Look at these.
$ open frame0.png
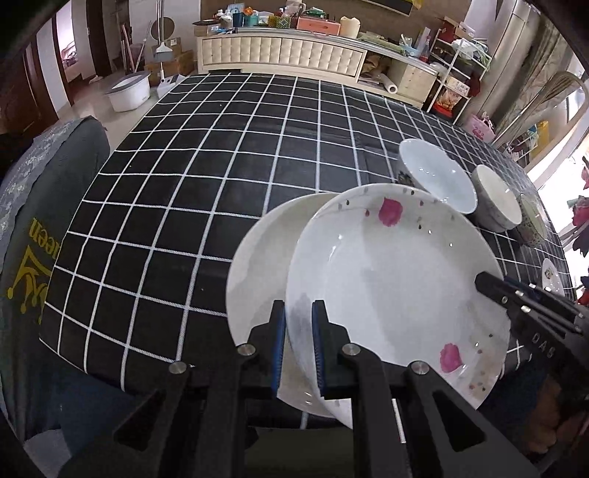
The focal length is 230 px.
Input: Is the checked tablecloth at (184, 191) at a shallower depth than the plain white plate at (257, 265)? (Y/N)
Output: N
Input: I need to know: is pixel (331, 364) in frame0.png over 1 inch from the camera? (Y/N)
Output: Y
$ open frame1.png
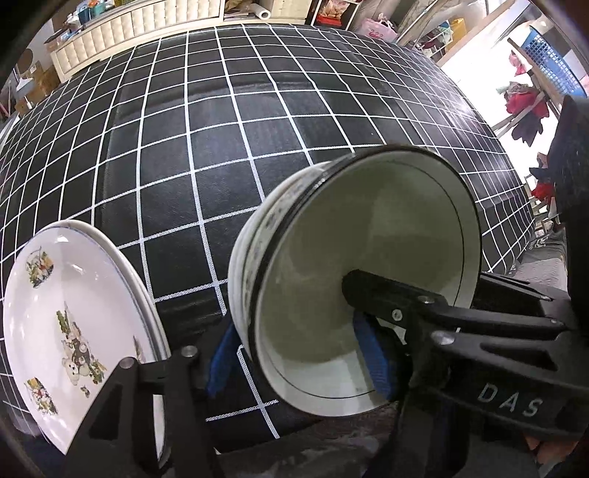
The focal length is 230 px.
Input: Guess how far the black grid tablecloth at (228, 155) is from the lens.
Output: 6.7 inches
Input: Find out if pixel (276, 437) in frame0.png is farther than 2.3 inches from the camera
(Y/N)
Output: Y
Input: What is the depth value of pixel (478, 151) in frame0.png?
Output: 15.6 inches
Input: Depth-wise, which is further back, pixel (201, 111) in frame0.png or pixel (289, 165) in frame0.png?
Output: pixel (201, 111) in frame0.png
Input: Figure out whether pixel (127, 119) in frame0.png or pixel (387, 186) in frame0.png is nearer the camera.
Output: pixel (387, 186) in frame0.png
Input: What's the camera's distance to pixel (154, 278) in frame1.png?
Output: 5.2 inches
